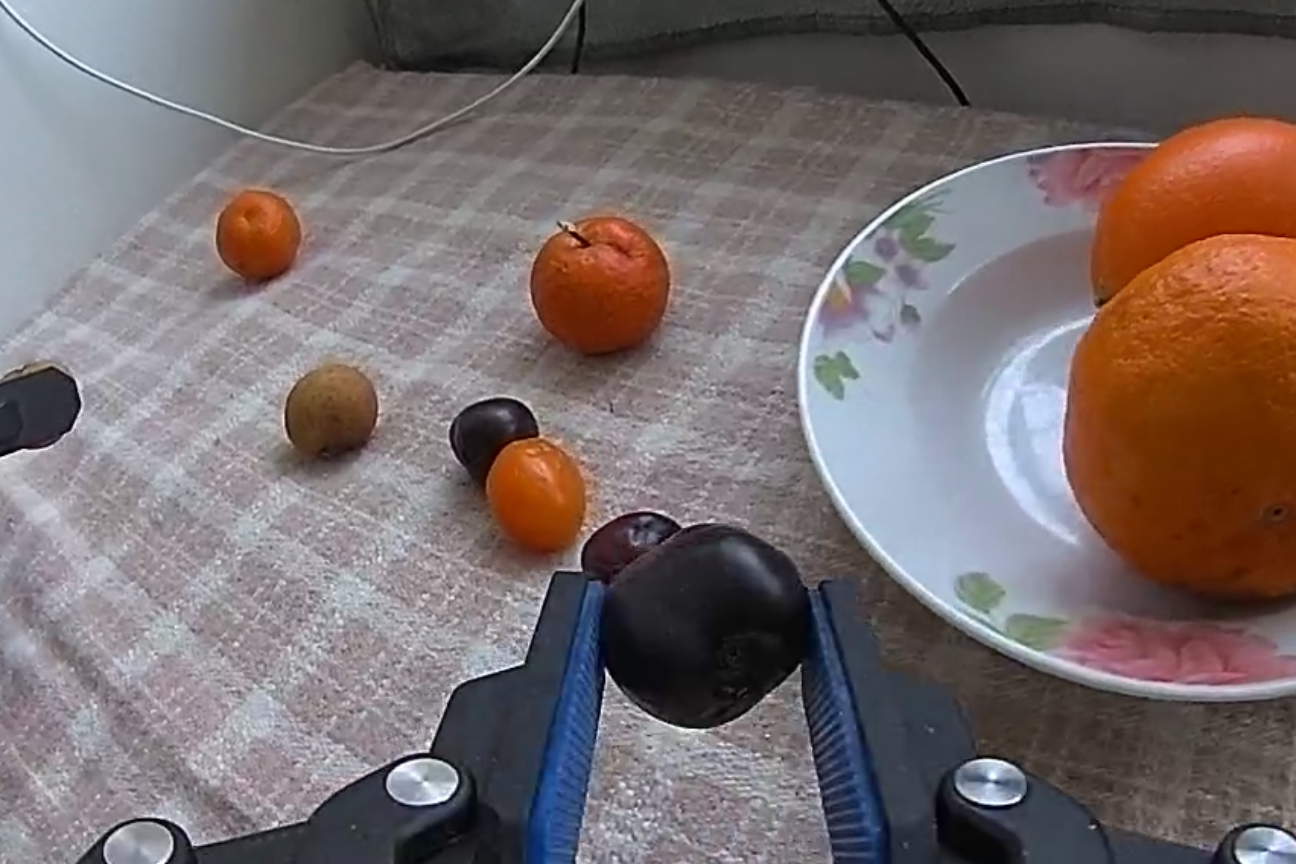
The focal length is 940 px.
To fit around the dark plum-like fruit near [706, 618], the fingers should spread 1 in.
The actual distance between the dark plum-like fruit near [706, 618] and the small dark fruit near [487, 426] is close to 5 in.
The camera sees the flowered plate near [943, 323] at a depth of 9 in.
